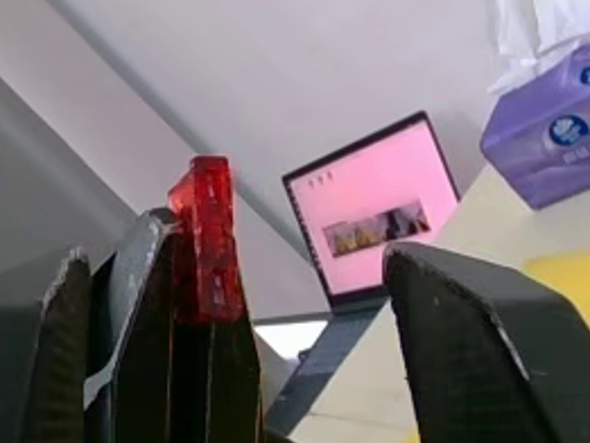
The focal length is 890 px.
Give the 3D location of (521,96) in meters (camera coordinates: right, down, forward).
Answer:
(0.160, -0.090, 0.662)

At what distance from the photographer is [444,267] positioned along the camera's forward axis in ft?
0.303

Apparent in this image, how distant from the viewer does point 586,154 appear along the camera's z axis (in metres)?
0.614

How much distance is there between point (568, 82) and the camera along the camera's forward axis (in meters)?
0.623

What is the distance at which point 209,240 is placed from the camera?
10.1 centimetres

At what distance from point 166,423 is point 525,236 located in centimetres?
57.2

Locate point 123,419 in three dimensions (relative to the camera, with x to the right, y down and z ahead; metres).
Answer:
(-0.020, 0.023, 0.101)

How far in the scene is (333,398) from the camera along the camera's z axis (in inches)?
25.68

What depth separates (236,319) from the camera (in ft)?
0.333

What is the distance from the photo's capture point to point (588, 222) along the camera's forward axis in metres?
0.602

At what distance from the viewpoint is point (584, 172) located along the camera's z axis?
0.622 meters

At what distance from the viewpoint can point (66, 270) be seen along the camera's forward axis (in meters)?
0.083

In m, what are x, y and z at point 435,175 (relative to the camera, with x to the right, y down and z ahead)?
(0.177, -0.060, 1.178)

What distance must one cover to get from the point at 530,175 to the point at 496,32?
0.367 ft
